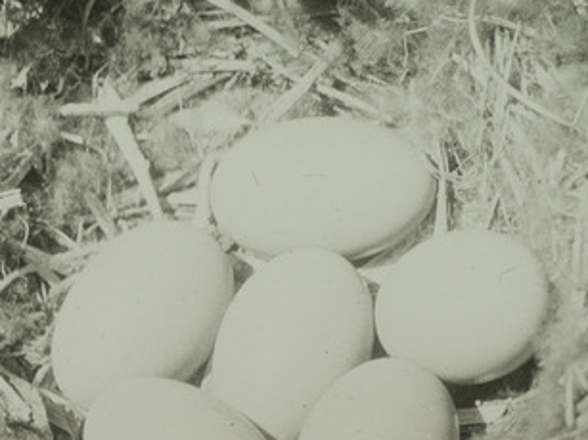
Operator: Tell me if the oval white egg at 320,188 would slide into a 0.07m opening without touching the sides. True or false?
Robot: true
Operator: So how far away from us is the oval white egg at 320,188 in this picture? (in m)
Robot: The oval white egg at 320,188 lies at roughly 0.434m from the camera.
Operator: Longest side of the oval white egg at 320,188 — how long? (in m)
Robot: The real-world length of the oval white egg at 320,188 comes to approximately 0.061m.
